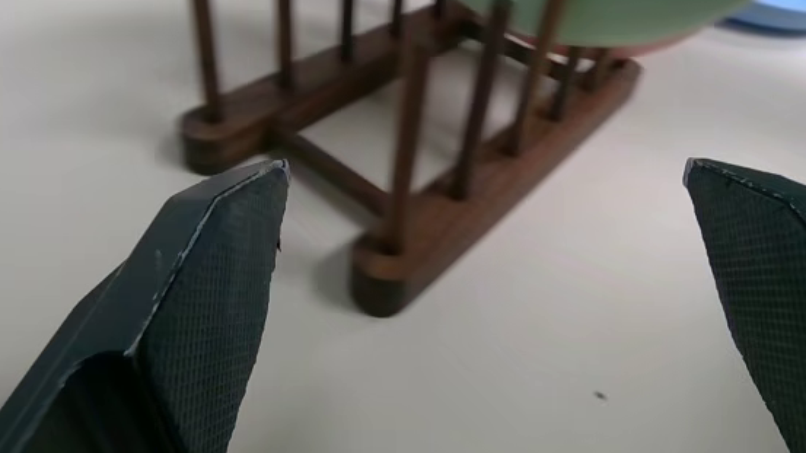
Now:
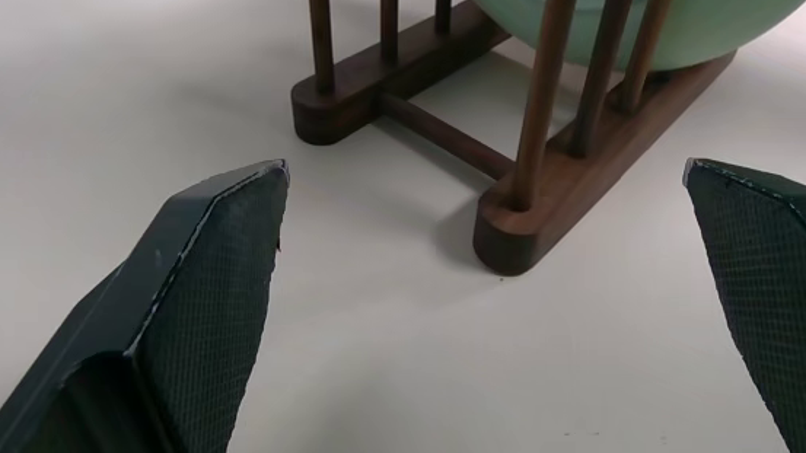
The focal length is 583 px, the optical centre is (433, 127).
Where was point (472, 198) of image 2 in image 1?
[355, 237]
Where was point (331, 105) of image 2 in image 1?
[219, 135]
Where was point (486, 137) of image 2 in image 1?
[378, 172]
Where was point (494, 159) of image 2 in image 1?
[378, 197]
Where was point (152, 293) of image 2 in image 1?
on the gripper
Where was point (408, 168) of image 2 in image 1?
[295, 203]
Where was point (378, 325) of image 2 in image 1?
hidden
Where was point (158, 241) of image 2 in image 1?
on the gripper
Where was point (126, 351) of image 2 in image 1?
on the gripper
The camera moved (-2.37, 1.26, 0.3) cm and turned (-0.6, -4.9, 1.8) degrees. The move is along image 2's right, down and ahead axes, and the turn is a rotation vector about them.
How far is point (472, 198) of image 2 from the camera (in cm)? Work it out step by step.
Same point in image 1: (355, 237)
Lens distortion: small
With the camera's turn undone = (355, 237) rotated by (0.6, 4.9, -1.8) degrees = (409, 231)
Shift in x = 409 − 472 = -63 px
Pixels from centre = 409 − 433 = -24 px
Depth = (focal length × move right − pixels from centre × move ahead) / shift = (583 × (-2.37) − (-24) × 0.3) / (-63) = (-1381.71 − (-7.2)) / (-63) = -1374.51 / (-63) = 21.8 cm
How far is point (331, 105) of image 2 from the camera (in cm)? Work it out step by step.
Same point in image 1: (219, 135)
Lens distortion: small
With the camera's turn undone = (219, 135) rotated by (0.6, 4.9, -1.8) degrees = (274, 135)
Shift in x = 274 − 331 = -57 px
Pixels from centre = 274 − 433 = -159 px
Depth = (focal length × move right − pixels from centre × move ahead) / shift = (583 × (-2.37) − (-159) × 0.3) / (-57) = (-1381.71 − (-47.7)) / (-57) = -1334.01 / (-57) = 23.4 cm
